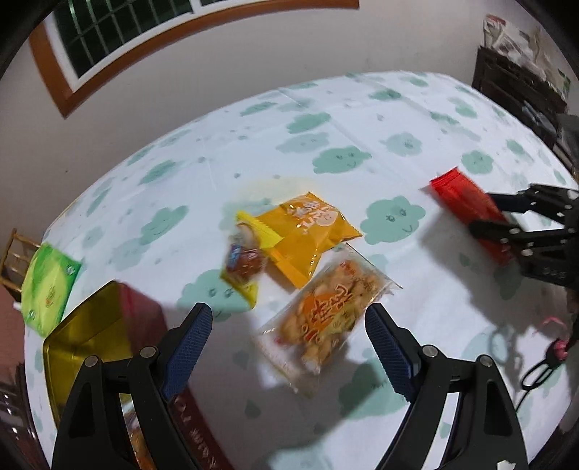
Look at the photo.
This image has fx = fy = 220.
**Where along the depth axis is the small yellow-wrapped sweet @ (246, 256), counting from the camera (centimeters)?**
The depth is 14.4 cm.

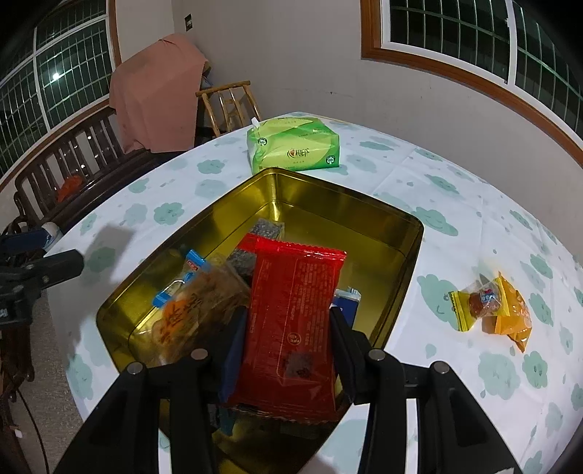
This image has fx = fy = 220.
**Where along the depth axis is the gold tin @ (397, 226), counting from the camera (centimeters)?**
The depth is 19.0 cm.

